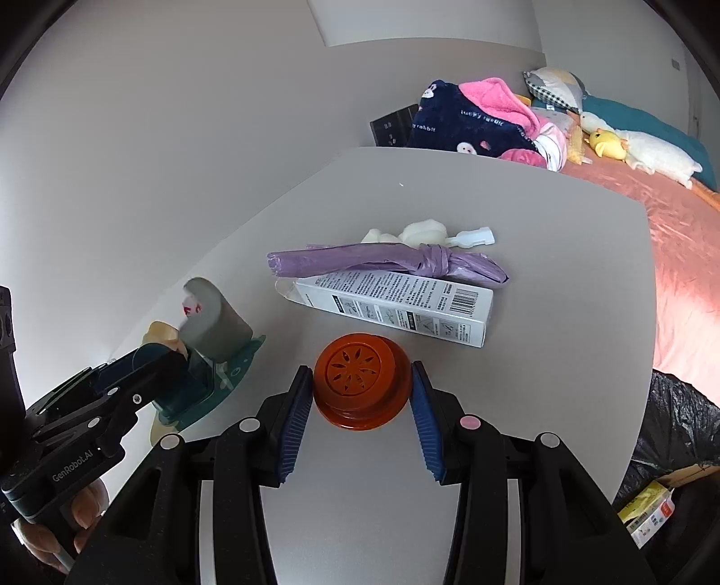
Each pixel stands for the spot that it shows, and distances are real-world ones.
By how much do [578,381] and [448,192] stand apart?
234 mm

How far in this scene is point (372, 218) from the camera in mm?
287

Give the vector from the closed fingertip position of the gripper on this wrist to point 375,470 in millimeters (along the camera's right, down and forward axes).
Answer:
(7, 55, 2)

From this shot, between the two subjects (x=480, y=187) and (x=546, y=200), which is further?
(x=480, y=187)

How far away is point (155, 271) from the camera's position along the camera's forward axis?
308 millimetres

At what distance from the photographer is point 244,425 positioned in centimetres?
7.5

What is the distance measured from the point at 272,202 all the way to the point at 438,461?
0.426m

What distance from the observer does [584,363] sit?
0.417 feet

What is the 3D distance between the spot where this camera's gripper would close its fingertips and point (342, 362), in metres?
0.022

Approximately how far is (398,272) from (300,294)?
3.24 inches

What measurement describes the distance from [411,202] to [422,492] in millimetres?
271

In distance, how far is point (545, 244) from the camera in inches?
7.68

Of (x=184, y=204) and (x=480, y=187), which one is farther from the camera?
(x=184, y=204)

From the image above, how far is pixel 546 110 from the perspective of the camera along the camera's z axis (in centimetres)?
97.9

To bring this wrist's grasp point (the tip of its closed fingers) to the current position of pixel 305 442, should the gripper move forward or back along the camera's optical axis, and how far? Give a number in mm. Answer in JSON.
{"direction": "forward", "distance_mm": 23}

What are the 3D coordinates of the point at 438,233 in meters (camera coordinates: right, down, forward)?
(0.060, -0.053, 0.203)

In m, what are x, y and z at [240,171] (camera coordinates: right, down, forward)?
(-0.175, -0.192, 0.346)

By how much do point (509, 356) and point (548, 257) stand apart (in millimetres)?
101

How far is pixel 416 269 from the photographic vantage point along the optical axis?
174mm

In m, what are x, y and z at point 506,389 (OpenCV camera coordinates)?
(0.084, 0.049, 0.138)

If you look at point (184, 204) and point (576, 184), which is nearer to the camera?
point (576, 184)

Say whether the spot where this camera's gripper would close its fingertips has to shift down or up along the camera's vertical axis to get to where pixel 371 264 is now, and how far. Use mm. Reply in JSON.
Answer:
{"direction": "up", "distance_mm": 62}

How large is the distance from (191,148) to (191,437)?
1.130ft

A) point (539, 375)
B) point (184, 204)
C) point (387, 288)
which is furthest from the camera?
point (184, 204)

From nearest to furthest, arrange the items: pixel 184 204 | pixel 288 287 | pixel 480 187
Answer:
pixel 288 287
pixel 480 187
pixel 184 204

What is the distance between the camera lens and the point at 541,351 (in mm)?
144

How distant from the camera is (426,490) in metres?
0.116
